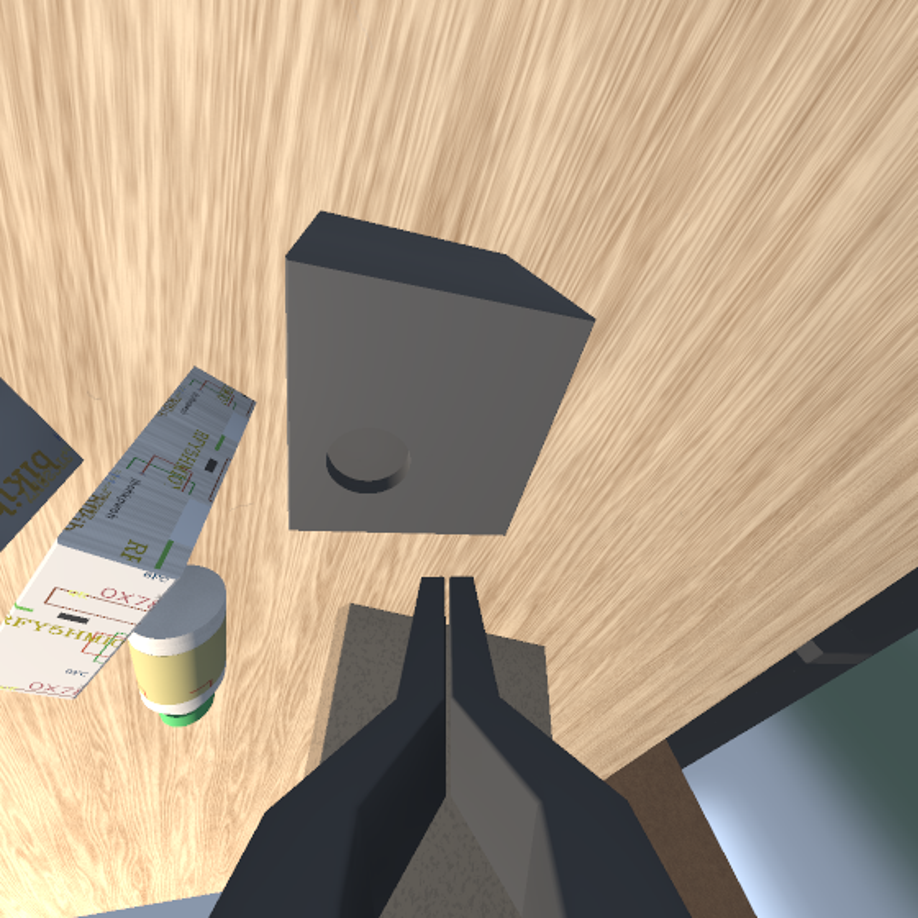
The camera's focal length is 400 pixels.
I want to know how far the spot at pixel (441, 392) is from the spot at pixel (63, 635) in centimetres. 11.7 cm
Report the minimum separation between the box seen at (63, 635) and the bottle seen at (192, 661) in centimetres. 4.9 cm
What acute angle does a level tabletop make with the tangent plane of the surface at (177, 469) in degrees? 90°
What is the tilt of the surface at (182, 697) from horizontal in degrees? 16°
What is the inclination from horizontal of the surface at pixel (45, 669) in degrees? 0°
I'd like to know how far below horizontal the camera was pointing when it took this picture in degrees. 51°
